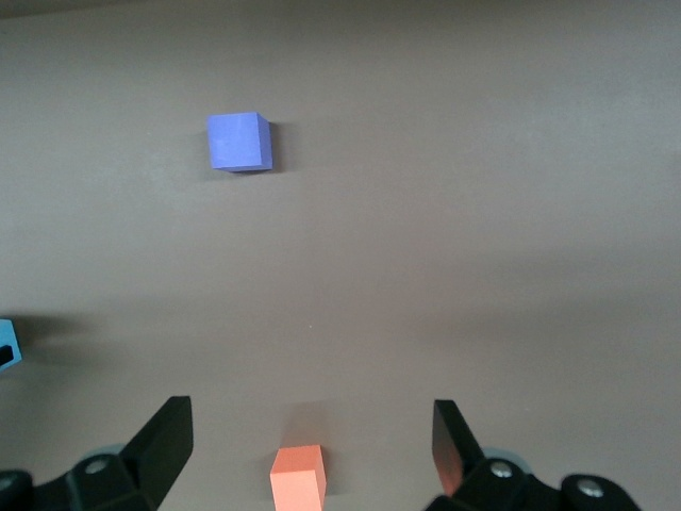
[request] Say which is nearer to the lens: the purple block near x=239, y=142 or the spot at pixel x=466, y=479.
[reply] The spot at pixel x=466, y=479
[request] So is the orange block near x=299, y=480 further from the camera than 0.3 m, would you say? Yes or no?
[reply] Yes
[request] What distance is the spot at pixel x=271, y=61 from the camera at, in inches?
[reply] About 20.3 in
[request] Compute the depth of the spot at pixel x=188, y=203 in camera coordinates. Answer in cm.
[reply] About 54.4 cm
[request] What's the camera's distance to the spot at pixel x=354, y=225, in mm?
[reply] About 539 mm
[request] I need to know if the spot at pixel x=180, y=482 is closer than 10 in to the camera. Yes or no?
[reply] No
